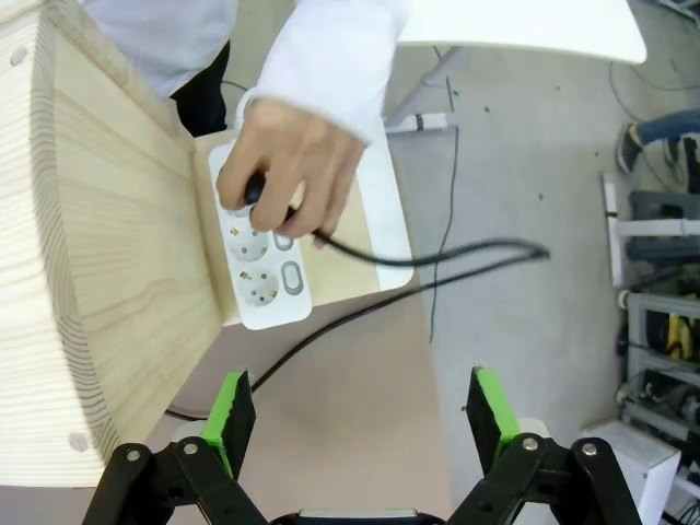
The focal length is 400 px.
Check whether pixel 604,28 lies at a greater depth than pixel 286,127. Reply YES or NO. YES
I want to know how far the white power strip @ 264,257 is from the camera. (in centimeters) I'd say 35.7 cm.
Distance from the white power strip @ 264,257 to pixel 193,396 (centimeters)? About 21.8 cm apart.
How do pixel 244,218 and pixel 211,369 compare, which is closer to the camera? The closer one is pixel 244,218.
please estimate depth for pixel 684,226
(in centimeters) Approximately 112.2 cm.
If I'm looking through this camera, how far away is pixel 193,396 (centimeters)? 44.3 cm.
